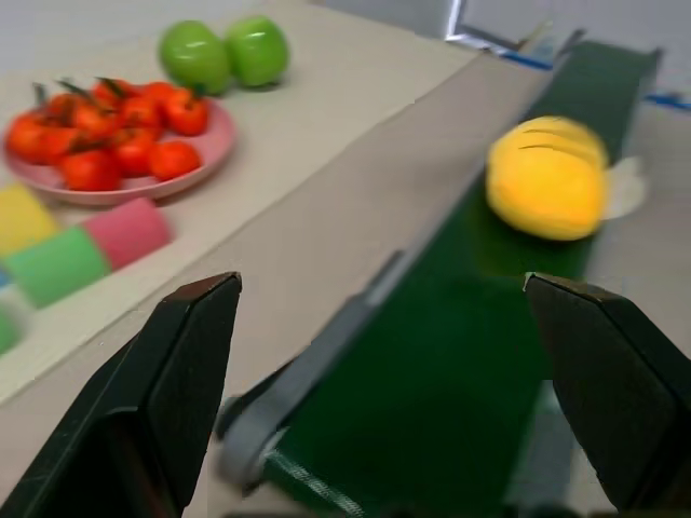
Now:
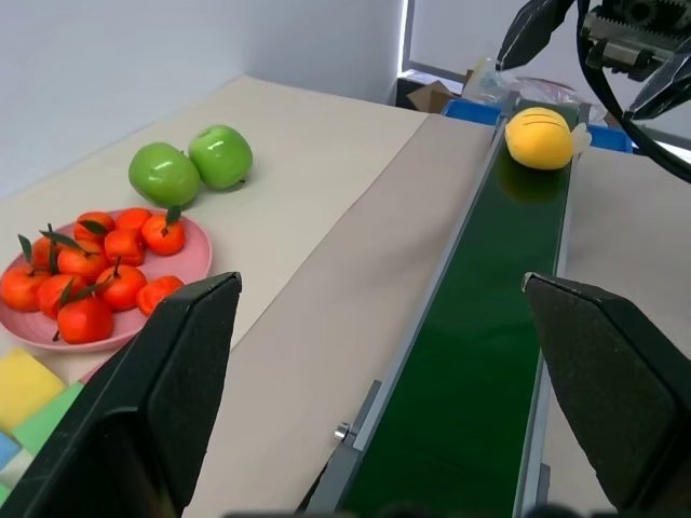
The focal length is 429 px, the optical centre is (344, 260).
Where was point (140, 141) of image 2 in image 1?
hidden
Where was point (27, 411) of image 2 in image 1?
[19, 245]
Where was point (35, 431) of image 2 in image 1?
[23, 259]
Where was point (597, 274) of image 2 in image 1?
[642, 220]
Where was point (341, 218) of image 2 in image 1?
[373, 131]
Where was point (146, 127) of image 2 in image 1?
hidden
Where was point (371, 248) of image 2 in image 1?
[401, 161]
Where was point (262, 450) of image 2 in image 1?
[258, 321]
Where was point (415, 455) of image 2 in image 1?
[427, 324]
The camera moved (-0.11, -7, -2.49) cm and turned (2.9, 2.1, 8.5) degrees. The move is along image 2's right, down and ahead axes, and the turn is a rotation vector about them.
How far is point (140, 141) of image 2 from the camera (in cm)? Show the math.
Same point in image 1: hidden, so can't triangulate
Estimated depth: about 63.7 cm
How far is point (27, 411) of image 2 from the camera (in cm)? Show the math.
Same point in image 1: (19, 245)
Lens distortion: small
Corrected for the turn = (19, 245) rotated by (-2.9, -2.1, -8.5) degrees = (-4, 317)
Disparity in y = 317 - 411 = -94 px
Pixels from centre = 317 - 260 = 57 px
Depth = (focal length * move down - pixels from centre * move ahead) / disparity = (429 * (-7) - 57 * (-2.49)) / (-94) = (-3003 - (-141.93)) / (-94) = -2861.07 / (-94) = 30.4 cm
